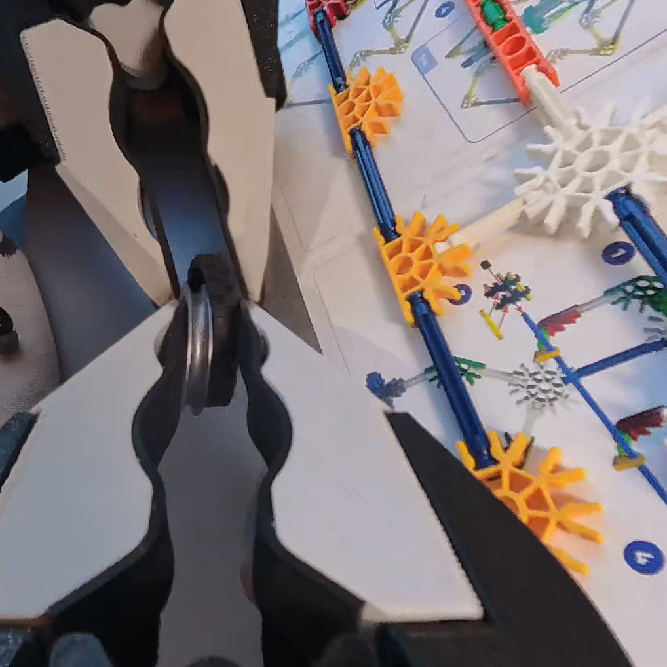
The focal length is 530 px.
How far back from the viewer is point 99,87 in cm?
15.4

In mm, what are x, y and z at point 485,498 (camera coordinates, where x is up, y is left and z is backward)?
(-25, -21, -84)

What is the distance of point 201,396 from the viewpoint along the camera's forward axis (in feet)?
0.438

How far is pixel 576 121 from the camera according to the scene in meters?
0.166

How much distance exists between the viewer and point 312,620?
0.070m

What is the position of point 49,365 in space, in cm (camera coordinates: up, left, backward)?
(-1.6, 13.7, -23.0)

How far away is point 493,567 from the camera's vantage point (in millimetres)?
74

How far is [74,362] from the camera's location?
0.749 feet

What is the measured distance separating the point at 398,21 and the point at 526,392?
15.9 cm

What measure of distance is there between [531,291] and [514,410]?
0.034m

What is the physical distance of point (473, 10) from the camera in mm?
200

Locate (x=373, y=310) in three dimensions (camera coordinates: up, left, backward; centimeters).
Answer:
(0.7, -1.1, -17.8)

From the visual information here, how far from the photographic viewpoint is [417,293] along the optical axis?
0.167 m

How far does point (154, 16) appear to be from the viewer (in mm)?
173
